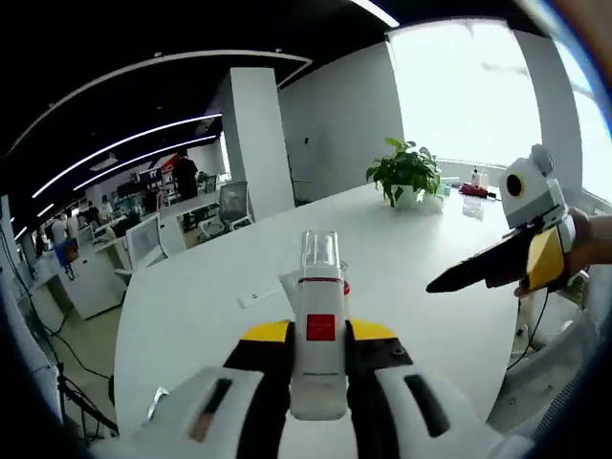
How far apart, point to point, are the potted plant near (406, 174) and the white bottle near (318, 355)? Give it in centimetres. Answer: About 93.6 centimetres.
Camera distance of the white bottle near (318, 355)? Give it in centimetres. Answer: About 8.5 centimetres.
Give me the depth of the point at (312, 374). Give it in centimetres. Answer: About 8.0 centimetres.
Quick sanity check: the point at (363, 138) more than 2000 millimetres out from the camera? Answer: Yes.
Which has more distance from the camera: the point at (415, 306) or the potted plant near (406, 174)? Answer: The potted plant near (406, 174).
